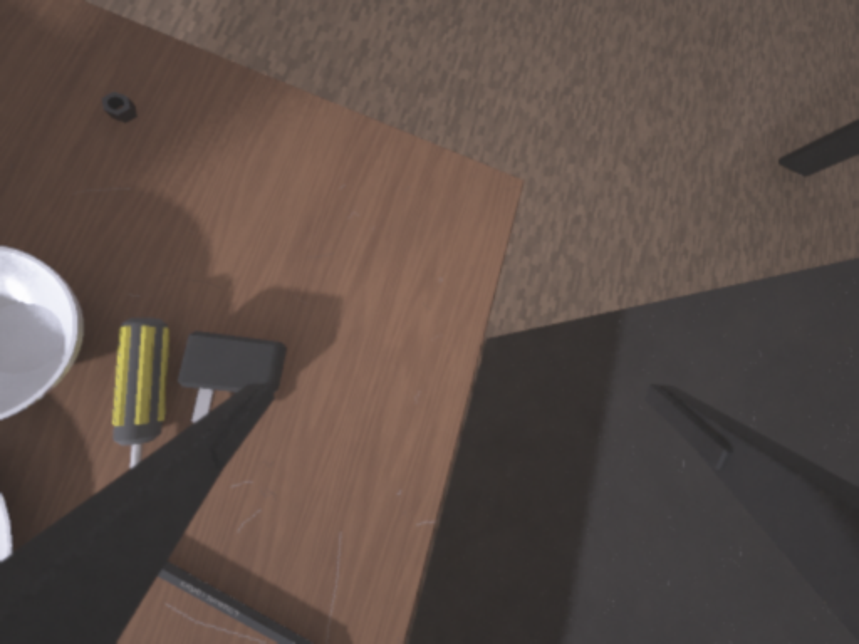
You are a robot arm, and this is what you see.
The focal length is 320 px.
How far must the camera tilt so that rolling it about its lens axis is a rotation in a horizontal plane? 13 degrees
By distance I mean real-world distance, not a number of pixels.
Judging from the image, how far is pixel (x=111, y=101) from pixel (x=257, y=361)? 17.5 cm
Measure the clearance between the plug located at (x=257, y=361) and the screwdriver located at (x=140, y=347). 0.9 cm
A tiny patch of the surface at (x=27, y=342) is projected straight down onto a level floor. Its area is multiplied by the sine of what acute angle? 90 degrees
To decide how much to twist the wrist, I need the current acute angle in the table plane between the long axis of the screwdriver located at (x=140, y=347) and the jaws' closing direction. 87 degrees
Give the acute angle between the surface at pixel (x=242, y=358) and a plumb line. 90 degrees
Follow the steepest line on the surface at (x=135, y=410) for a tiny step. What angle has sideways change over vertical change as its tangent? 81 degrees
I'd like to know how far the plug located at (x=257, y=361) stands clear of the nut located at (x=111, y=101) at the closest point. 13.5 cm
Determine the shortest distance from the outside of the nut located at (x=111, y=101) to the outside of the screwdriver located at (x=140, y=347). 11.9 cm
